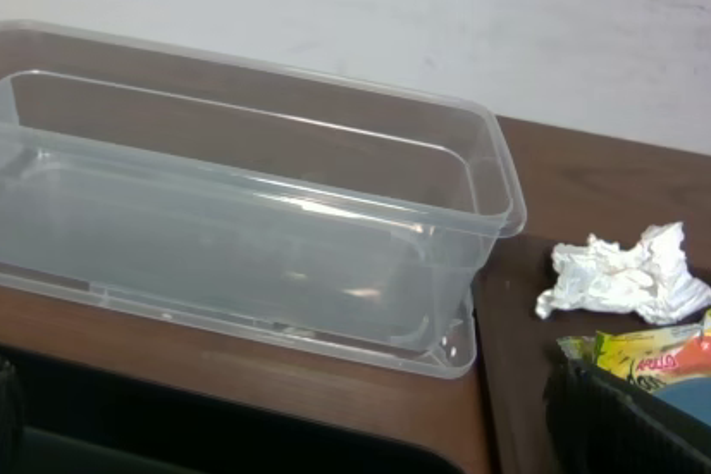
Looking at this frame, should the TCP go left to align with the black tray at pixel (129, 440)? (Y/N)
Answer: Y
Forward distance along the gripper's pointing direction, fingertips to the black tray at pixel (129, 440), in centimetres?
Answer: Around 9.5 centimetres to go.
